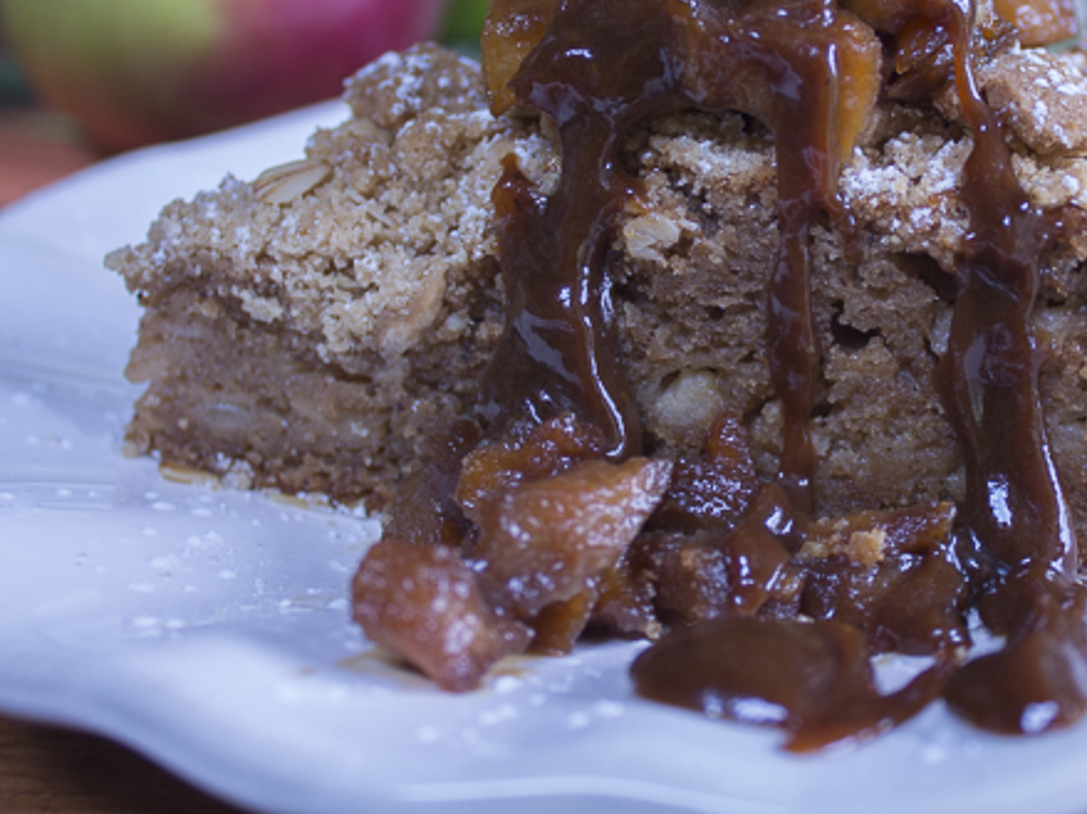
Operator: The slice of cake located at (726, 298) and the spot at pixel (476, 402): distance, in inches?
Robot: I get 1.2in.
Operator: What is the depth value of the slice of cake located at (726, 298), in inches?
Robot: The camera is 9.3in from the slice of cake located at (726, 298).
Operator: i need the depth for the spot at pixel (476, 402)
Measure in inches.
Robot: 9.5in.
